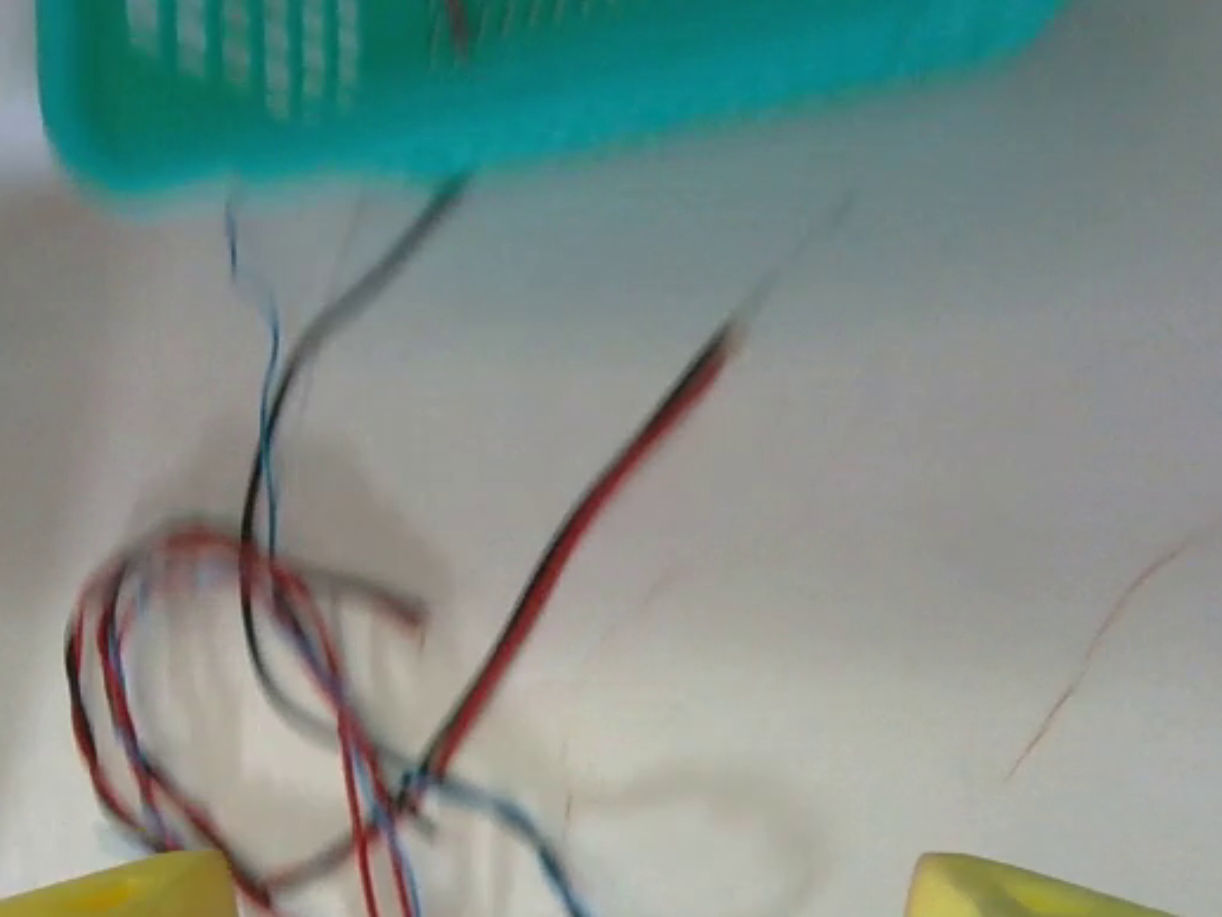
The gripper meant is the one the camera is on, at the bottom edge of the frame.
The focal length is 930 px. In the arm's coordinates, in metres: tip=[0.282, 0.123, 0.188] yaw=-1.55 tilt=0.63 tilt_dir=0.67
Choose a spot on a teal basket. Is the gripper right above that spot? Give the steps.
Teal basket: pixel (166, 93)
Where the gripper would land: (827, 703)
Gap right in the picture ≈ -0.154 m
Gap up in the picture ≈ 0.160 m
Picture right, in the arm's axes = (cos(yaw), sin(yaw)) = (cos(-1.55), sin(-1.55)) = (0.021, -1.000)
Picture up, in the arm's axes = (-sin(yaw), cos(yaw)) = (1.000, 0.021)
Move = gap right × picture right + gap up × picture up = -0.154 × (0.021, -1.000) + 0.160 × (1.000, 0.021) = (0.157, 0.157) m
Target = tip + move = (0.282, 0.123) + (0.157, 0.157) = (0.439, 0.280) m
Distance to move = √(0.157² + 0.157²) = 0.222 m
Lined up (within 0.02 m)? 0.222 ≥ 0.02, so no
